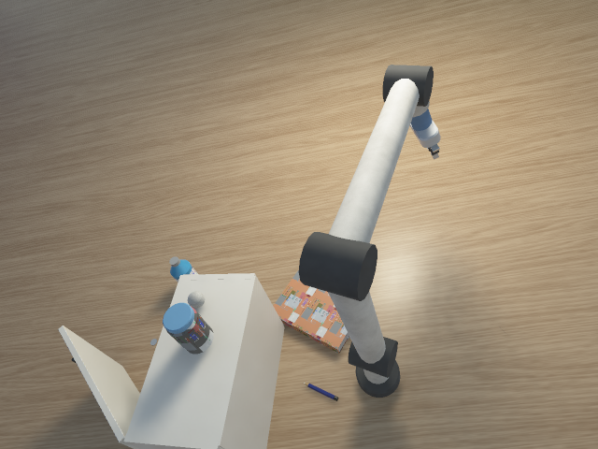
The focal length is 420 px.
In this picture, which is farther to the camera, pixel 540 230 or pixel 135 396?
pixel 540 230

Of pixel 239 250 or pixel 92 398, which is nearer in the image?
pixel 92 398

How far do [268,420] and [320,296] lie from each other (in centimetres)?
35.7

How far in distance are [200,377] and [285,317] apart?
37.3cm

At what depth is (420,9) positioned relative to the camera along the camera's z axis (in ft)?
7.25

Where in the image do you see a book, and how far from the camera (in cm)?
(311, 314), 119.0 cm

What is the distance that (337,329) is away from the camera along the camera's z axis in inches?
45.00

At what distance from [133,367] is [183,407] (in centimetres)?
48.8

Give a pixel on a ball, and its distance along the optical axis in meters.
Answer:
(196, 299), 0.958 meters

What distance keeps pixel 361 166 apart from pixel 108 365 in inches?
34.93

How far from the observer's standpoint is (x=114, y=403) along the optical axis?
0.93 meters

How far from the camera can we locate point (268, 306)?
1089 millimetres

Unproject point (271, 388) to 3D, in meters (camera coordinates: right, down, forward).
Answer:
(-0.071, 0.425, 1.079)

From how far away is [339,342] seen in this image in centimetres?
111.8

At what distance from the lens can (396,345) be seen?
0.95 meters

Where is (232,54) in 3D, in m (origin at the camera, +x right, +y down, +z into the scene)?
(-0.380, -0.965, 2.370)

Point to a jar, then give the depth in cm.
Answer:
[188, 327], 83.4 cm

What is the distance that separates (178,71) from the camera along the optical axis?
2386mm

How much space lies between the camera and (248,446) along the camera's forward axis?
91.0cm

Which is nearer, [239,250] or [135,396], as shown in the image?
[135,396]
